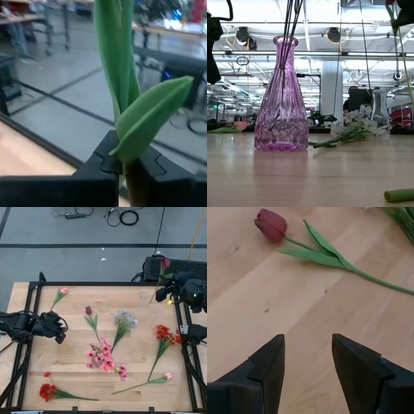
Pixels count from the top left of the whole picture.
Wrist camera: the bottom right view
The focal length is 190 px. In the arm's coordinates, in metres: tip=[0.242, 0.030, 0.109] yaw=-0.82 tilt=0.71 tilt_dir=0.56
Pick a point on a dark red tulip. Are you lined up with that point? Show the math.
Dark red tulip: at (271, 223)
Going straight down, the gripper lands at: (282, 363)
Gap right in the picture ~ -0.021 m
Gap up in the picture ~ 0.183 m
Picture right, in the arm's axes = (cos(yaw), sin(yaw)) = (cos(-0.82), sin(-0.82)) = (0.682, -0.731)
Picture up, in the arm's axes = (-sin(yaw), cos(yaw)) = (0.731, 0.682)
Move = gap right * picture right + gap up * picture up = -0.021 * (0.682, -0.731) + 0.183 * (0.731, 0.682) = (0.119, 0.140) m
New position = tip + move = (0.242, 0.030) + (0.119, 0.140) = (0.361, 0.170) m
Distance to move = sqrt(0.119**2 + 0.140**2) = 0.184 m
Lined up (within 0.02 m)? 0.184 >= 0.02, so no
